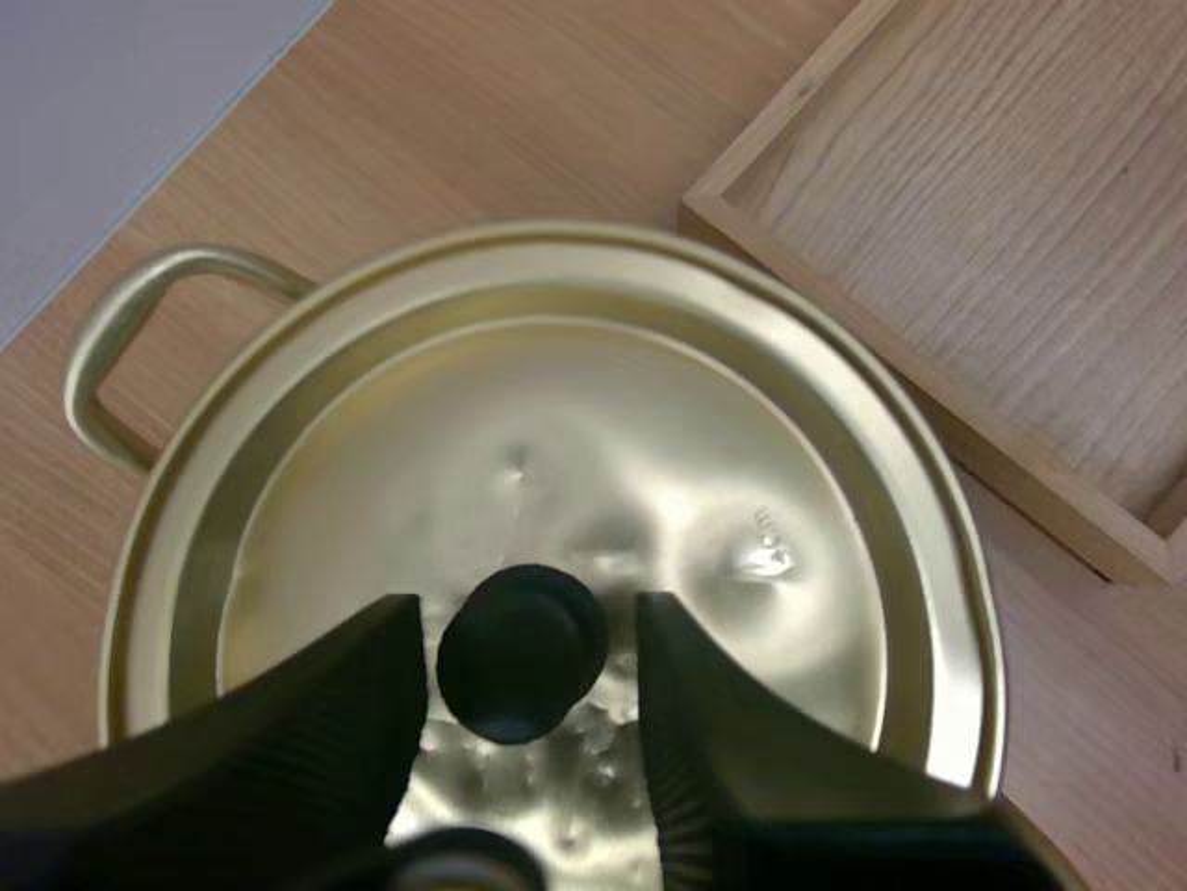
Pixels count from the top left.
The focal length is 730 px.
**I need the width of the black knob.
[a] 11 cm
[b] 3 cm
[c] 5 cm
[d] 7 cm**
[b]

**Can you tell how far the black knob is from the camera?
[a] 21 cm
[b] 11 cm**
[b]

